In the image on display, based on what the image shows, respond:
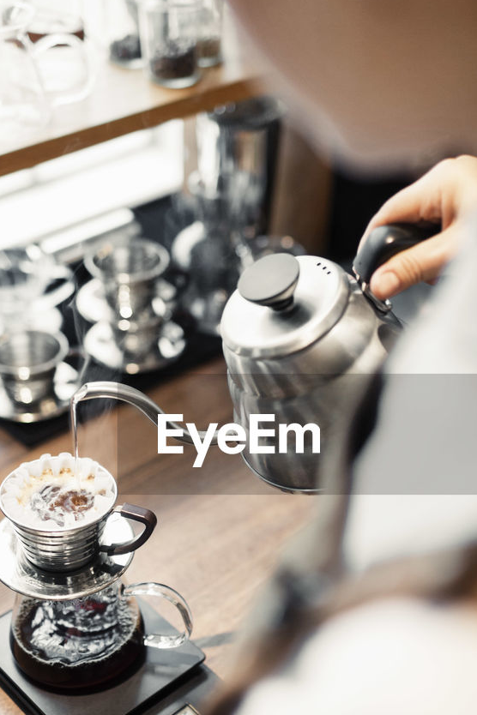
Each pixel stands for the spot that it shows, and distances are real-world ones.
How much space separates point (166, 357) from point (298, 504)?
34 centimetres

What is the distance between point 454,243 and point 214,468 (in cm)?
58

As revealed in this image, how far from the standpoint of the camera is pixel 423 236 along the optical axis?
0.86 m

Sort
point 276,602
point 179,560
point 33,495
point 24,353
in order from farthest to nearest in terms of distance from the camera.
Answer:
point 24,353 → point 179,560 → point 33,495 → point 276,602

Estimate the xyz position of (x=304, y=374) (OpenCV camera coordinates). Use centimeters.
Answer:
(5, 1, 68)

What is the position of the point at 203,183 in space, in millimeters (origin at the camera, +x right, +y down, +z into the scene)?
(-58, -290, 1560)

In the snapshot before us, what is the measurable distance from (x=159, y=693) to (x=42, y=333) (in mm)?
607

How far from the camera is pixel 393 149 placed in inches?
17.4

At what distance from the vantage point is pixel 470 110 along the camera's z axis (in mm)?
378

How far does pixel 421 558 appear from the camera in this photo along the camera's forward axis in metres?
0.39

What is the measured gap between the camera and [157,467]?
126 centimetres

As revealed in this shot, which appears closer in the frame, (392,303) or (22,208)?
(392,303)

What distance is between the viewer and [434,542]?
0.39 metres

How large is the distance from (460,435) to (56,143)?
782mm

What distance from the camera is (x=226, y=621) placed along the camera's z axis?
1041mm

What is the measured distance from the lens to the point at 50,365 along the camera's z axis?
1.30 m

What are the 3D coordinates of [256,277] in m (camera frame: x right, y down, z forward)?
(0.01, -0.06, 0.68)

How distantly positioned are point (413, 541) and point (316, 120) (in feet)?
0.71

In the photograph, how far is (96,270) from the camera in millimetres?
1441

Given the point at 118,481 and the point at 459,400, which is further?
the point at 118,481

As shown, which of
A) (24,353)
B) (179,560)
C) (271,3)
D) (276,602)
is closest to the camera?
(271,3)

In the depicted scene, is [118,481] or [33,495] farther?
[118,481]

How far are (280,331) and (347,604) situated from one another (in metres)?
0.30
